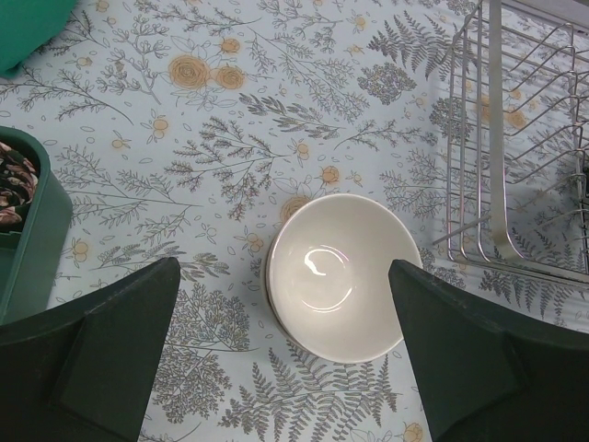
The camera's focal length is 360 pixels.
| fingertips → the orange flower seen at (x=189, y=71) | 11.3 inches. |
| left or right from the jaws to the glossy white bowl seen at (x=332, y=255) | Right. |
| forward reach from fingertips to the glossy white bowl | 4.2 inches. |
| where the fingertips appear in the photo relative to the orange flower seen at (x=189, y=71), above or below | Below. |
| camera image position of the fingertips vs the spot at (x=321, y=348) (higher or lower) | Higher. |
